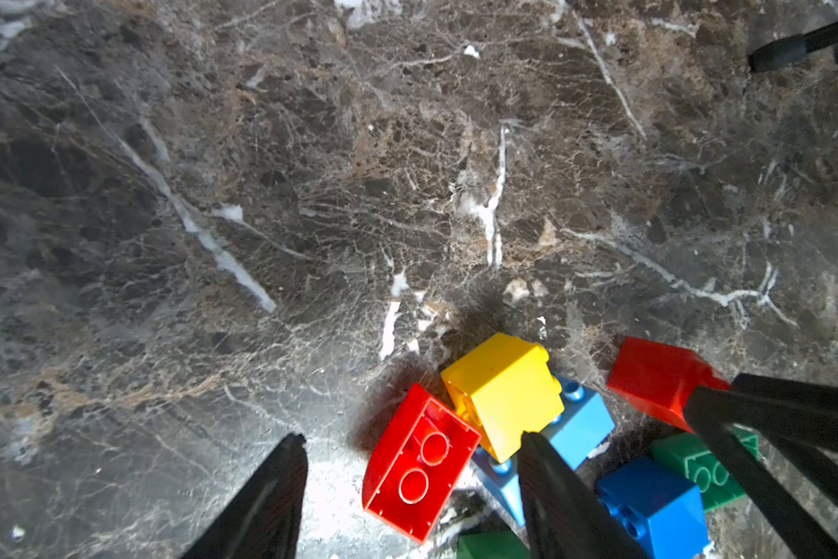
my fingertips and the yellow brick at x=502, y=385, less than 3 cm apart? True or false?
False
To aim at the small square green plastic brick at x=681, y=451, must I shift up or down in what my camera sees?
Down
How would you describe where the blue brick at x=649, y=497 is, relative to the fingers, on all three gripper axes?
Right: 12.7 cm; down: 10.5 cm; forward: 4.8 cm
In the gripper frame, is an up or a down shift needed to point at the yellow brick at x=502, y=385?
Down
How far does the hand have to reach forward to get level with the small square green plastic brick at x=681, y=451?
6.9 cm
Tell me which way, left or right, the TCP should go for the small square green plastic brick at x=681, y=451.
Right
